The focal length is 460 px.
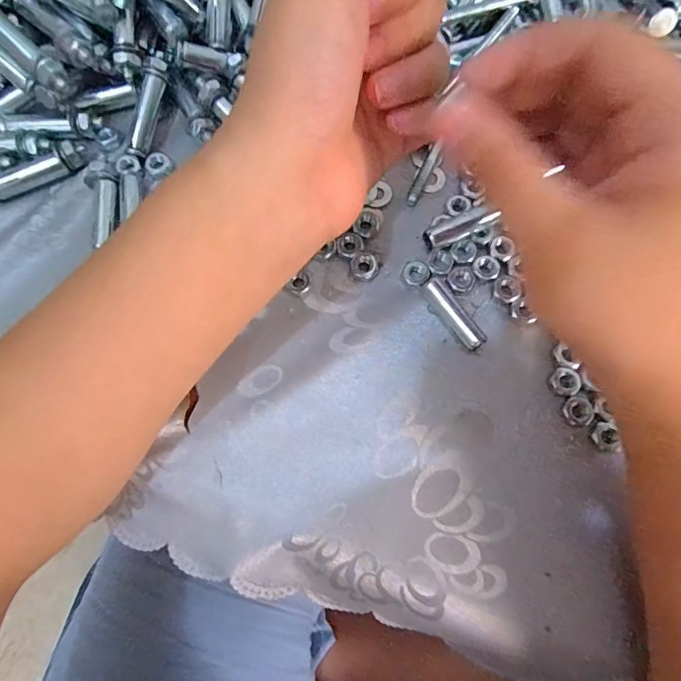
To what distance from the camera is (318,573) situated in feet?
0.670

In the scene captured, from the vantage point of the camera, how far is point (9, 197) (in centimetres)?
24.5

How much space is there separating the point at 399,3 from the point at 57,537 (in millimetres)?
240

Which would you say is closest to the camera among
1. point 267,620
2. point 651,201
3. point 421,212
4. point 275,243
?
point 651,201

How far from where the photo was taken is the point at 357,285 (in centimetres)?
23.5

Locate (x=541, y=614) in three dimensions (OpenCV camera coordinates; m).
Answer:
(0.085, 0.116, 0.191)

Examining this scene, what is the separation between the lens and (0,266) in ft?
0.776

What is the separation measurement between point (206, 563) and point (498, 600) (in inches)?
5.20

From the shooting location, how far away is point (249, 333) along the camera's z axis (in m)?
0.228

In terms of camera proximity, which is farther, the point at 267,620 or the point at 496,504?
the point at 267,620

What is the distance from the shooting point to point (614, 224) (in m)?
0.133

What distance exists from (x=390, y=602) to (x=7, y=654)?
1.908 feet

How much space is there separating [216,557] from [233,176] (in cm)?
16.6

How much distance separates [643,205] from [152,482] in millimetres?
216

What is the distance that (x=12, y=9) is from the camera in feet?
0.803

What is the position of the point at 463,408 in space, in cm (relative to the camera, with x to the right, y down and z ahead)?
(5.8, 3.3, 21.6)

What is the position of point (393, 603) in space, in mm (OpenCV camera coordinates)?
(23, 117, 199)

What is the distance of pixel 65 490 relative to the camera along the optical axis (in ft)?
0.563

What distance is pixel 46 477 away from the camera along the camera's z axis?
0.539ft

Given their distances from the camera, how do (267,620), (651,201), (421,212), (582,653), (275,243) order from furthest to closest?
(267,620)
(421,212)
(582,653)
(275,243)
(651,201)

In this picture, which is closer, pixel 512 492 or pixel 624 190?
pixel 624 190

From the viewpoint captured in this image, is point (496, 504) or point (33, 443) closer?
point (33, 443)

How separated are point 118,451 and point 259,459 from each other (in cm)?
6.1
